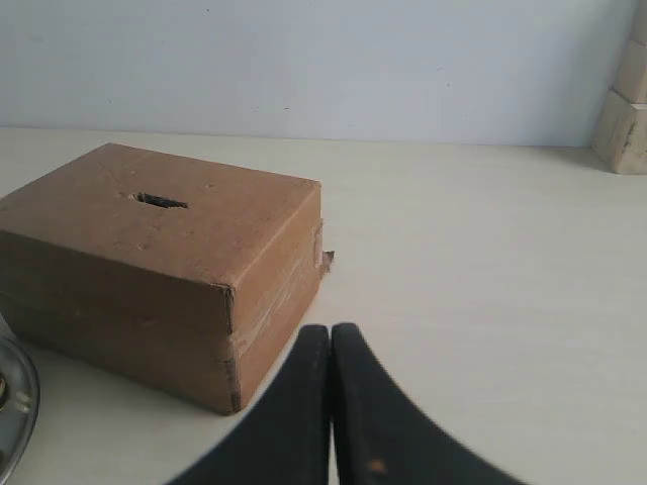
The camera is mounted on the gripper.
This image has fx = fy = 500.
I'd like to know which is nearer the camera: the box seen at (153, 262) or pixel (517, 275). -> The box seen at (153, 262), by the look of it.
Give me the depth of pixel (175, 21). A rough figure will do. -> Close to 0.63 meters.
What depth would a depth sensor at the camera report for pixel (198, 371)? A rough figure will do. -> 0.30 meters from the camera.
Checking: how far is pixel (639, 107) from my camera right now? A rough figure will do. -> Maybe 0.56 meters.
